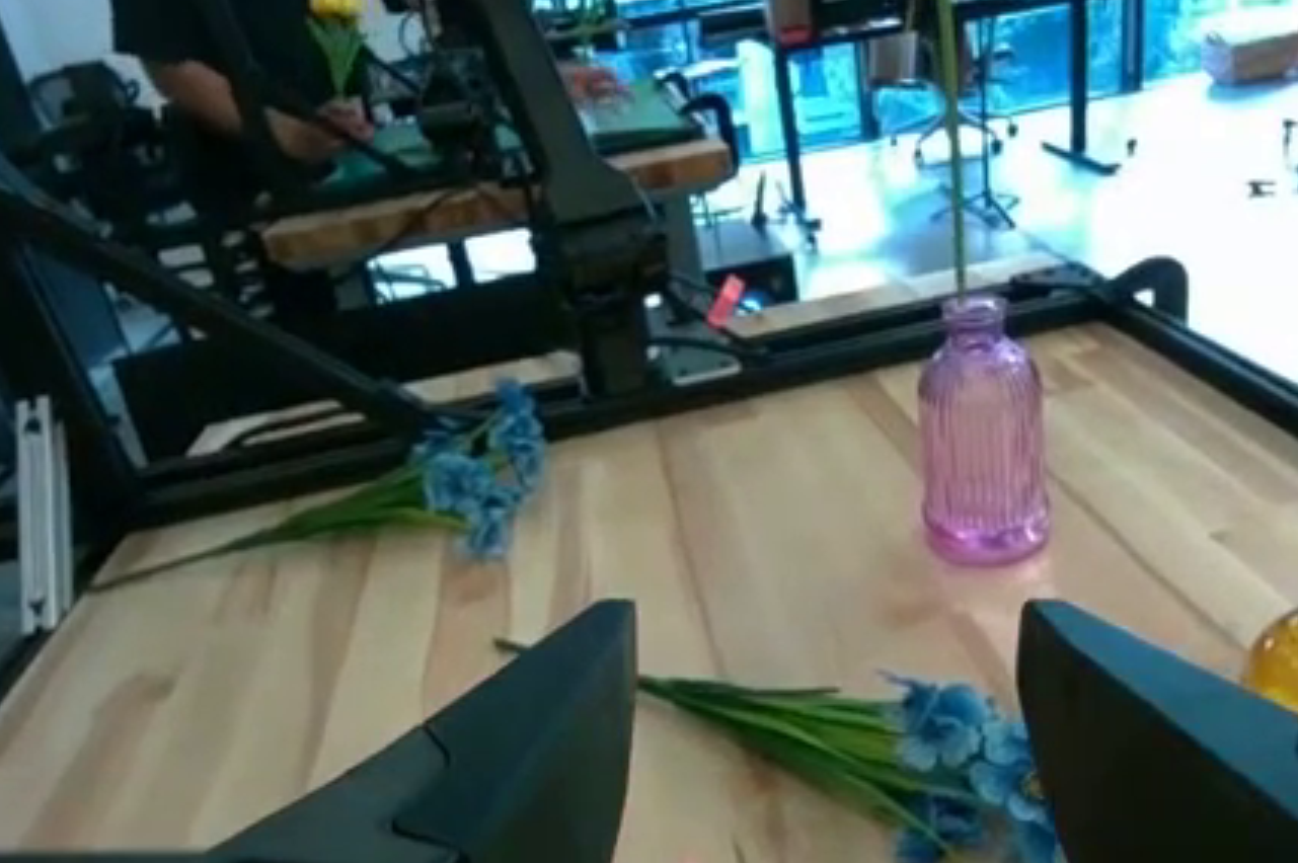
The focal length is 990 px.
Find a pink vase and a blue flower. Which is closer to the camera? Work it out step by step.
Pink vase: pixel (983, 433), depth ≈ 46.8 cm
Blue flower: pixel (940, 709), depth ≈ 34.7 cm
Depths: 34.7 < 46.8
Closer to the camera: blue flower
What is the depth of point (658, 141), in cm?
163.1
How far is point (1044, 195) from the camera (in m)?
3.96
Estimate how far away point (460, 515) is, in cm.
58.5
